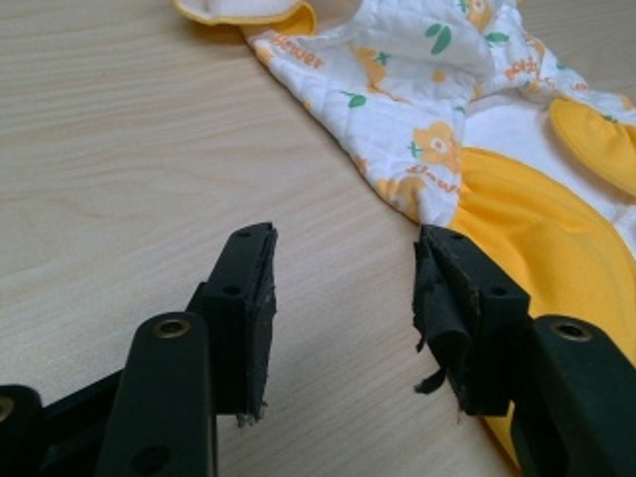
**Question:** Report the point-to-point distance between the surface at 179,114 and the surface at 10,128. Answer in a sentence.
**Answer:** The straight-line distance between the surface at 179,114 and the surface at 10,128 is 2.4 inches.

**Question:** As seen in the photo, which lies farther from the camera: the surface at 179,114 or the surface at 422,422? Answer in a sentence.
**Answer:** Depth comparison of the surface at 179,114 and the surface at 422,422: the farther is the surface at 179,114.

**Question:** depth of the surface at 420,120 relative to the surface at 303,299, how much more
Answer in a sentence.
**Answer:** The surface at 420,120 sits deeper in the scene than the surface at 303,299, by 2.3 inches.

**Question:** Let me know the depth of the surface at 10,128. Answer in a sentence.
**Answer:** The z-distance from the camera to the surface at 10,128 is 6.2 inches.

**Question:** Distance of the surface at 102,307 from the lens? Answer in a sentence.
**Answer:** Seen from the camera, the surface at 102,307 lies at a depth of 4.9 inches.

